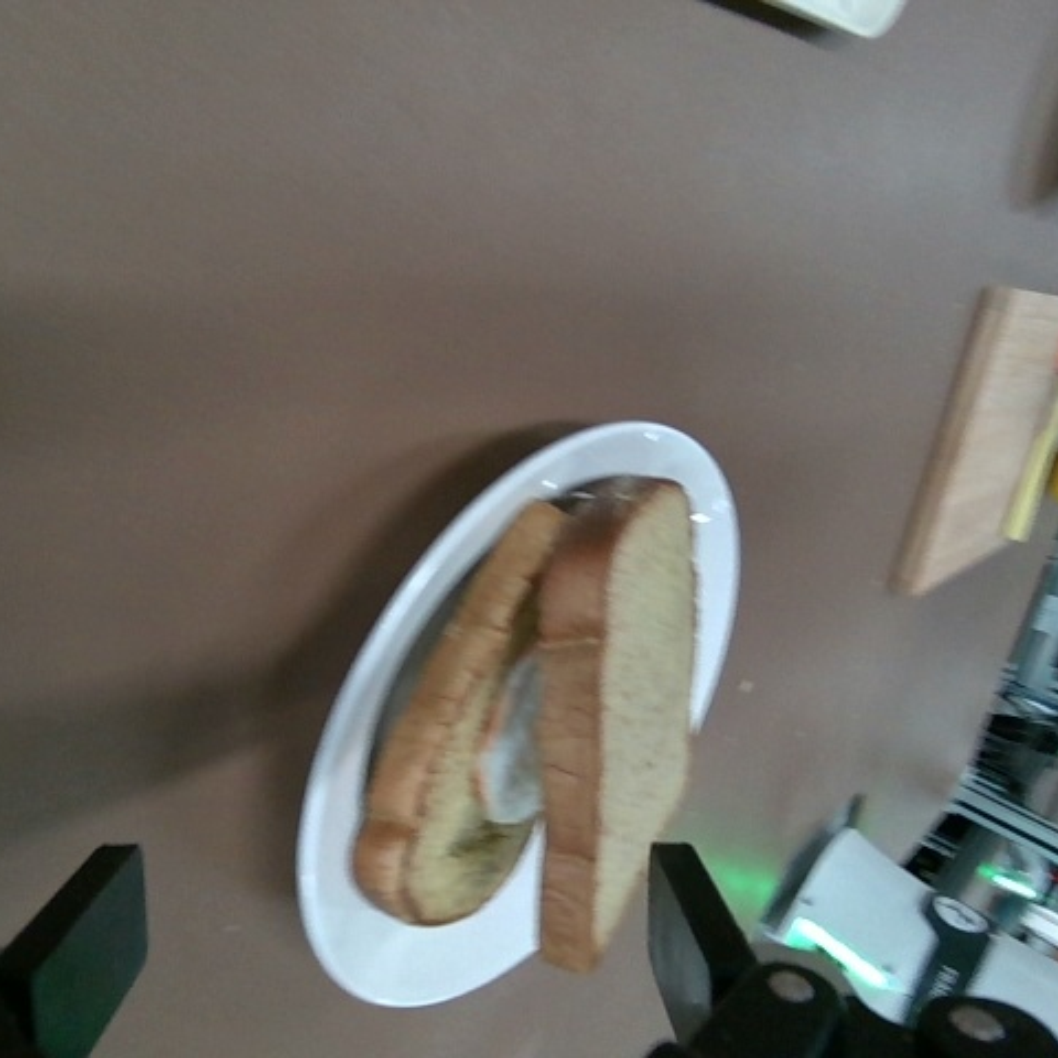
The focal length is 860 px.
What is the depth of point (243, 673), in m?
0.23
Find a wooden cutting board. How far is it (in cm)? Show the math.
Location: (1026, 331)
Endpoints: (953, 575), (1046, 297)
Apparent size = √((1046 − 953)² + (575 − 297)²) = 293 px
True size ≈ 22.9 cm
Depth = focal length × true size / apparent size = 860 × 22.9 / 293 = 67.2 cm
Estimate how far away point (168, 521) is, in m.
0.20
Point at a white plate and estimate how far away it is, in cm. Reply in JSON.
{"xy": [393, 964], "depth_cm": 28.5}
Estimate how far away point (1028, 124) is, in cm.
52.1
